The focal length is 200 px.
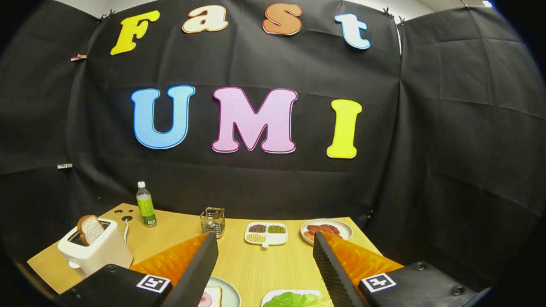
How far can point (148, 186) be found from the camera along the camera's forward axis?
0.82 metres

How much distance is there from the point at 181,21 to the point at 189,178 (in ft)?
3.02

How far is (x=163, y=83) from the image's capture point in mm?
762

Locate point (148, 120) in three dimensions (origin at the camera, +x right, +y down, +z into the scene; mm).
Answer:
(-565, -175, 776)

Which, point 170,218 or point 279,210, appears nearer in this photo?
point 170,218

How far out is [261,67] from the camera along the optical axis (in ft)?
2.61

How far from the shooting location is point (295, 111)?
0.84 metres

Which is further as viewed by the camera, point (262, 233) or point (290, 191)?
point (290, 191)

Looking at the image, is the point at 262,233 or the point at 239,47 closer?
the point at 262,233

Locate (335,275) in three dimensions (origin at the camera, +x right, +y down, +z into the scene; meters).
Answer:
(0.034, 0.076, 0.085)

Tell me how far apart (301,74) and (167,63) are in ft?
2.07

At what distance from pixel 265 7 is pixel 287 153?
860 millimetres

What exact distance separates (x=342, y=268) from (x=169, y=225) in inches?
31.81

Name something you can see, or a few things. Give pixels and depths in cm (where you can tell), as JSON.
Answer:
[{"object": "green bottle", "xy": [145, 204], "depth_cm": 63.3}, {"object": "white toaster", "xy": [94, 250]}, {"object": "small wire holder", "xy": [212, 221]}]

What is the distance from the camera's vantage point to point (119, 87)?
739mm

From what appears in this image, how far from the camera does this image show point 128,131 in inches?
30.62

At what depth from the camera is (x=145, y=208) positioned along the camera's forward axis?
63.3 centimetres

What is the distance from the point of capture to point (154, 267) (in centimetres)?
8.0
